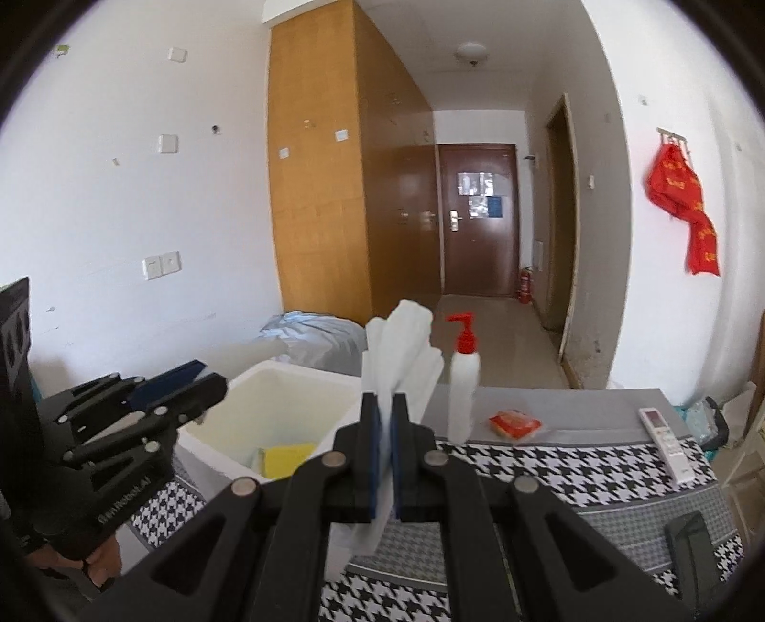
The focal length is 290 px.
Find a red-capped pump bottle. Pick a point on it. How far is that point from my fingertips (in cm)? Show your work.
Where the fingertips would meet: at (385, 406), depth ≈ 12.9 cm
Red-capped pump bottle: at (462, 377), depth ≈ 37.0 cm
Ahead = object depth - fingertip depth = 37.0 - 12.9 = 24.1 cm
Right of the fingertips ≈ 10.3 cm
Down from the fingertips ≈ 3.1 cm
Straight-line distance = √(ahead² + right² + down²) = √(24.1² + 10.3² + 3.1²) = 26.4 cm
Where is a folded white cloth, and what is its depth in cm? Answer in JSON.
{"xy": [399, 349], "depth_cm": 13.0}
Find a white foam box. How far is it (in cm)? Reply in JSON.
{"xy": [268, 411], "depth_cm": 34.0}
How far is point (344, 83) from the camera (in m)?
1.107
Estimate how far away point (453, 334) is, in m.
2.675
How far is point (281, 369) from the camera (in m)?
0.336
